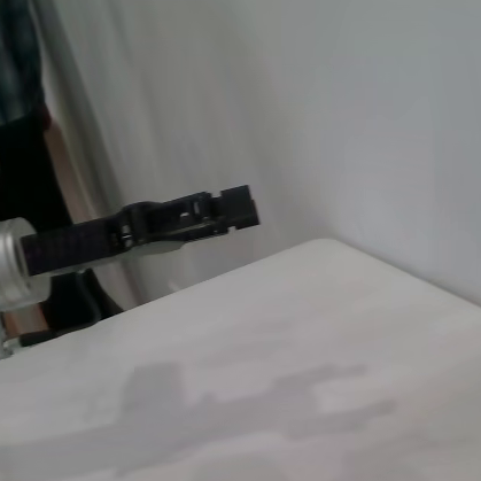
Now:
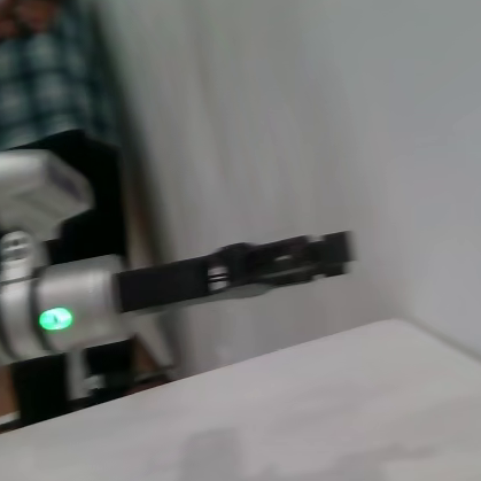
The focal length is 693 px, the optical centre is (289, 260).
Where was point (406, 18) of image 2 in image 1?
out of view
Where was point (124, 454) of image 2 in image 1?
[66, 394]
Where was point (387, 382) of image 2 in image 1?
[315, 303]
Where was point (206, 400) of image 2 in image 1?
[143, 335]
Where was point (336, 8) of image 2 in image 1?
out of view
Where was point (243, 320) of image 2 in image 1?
[184, 251]
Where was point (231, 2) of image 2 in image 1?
out of view
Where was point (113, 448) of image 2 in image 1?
[54, 389]
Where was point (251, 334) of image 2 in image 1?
[193, 264]
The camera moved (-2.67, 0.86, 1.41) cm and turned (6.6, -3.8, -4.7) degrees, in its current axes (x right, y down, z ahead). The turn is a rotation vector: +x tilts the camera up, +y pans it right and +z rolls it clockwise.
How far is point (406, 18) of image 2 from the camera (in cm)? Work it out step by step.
Match in image 1: out of view, so can't triangulate
Depth by eye ≈ 61.2 cm
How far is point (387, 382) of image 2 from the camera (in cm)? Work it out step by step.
Match in image 1: (315, 303)
Lens distortion: small
With the camera's turn undone = (315, 303) rotated by (-6.6, 3.8, 4.7) degrees = (355, 388)
Parallax in x = 355 - 387 = -32 px
Pixels from centre = 355 - 289 = 66 px
Depth = (focal length · move right - pixels from centre · move ahead) / parallax = (693 · (-2.67) - 66 · 1.41) / (-32) = (-1850.31 - 93.06) / (-32) = -1943.37 / (-32) = 60.7 cm
